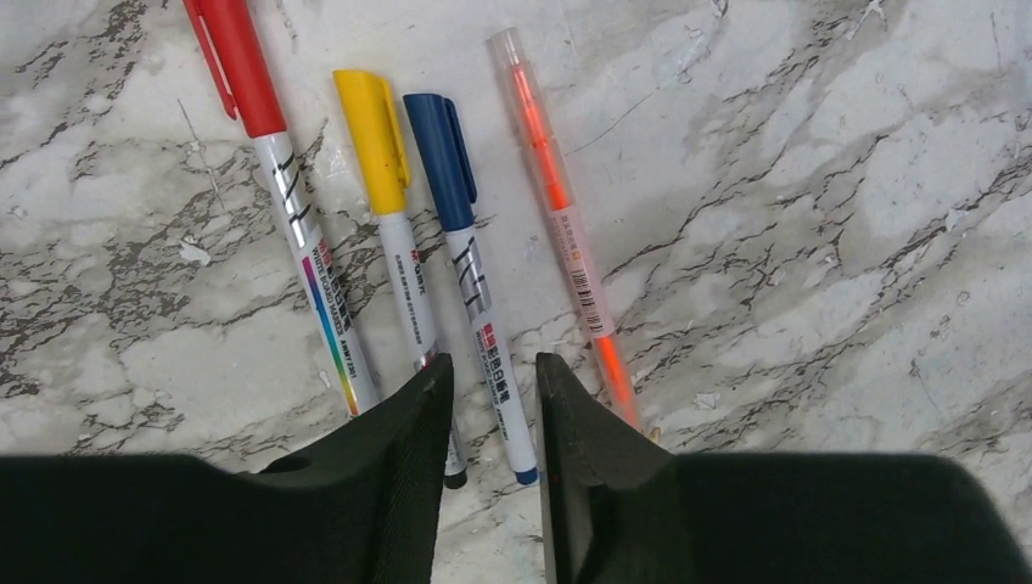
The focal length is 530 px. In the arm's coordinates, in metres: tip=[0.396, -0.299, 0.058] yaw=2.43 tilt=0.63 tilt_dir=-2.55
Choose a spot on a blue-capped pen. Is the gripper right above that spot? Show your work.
Blue-capped pen: pixel (431, 110)
Where the gripper would land: (482, 331)
Offset right in the picture ~ -0.014 m
Offset up in the picture ~ 0.070 m
Picture right, in the arm's axes = (cos(yaw), sin(yaw)) = (cos(2.43), sin(2.43)) = (-0.757, 0.653)
Picture up, in the arm's axes = (-sin(yaw), cos(yaw)) = (-0.653, -0.757)
Move = offset right * picture right + offset up * picture up = -0.014 * (-0.757, 0.653) + 0.070 * (-0.653, -0.757) = (-0.035, -0.062) m
New position = tip + move = (0.396, -0.299) + (-0.035, -0.062) = (0.361, -0.361) m
Distance to move = sqrt((-0.035)**2 + (-0.062)**2) = 0.071 m
Lined up (within 0.02 m)? 0.071 >= 0.02, so no
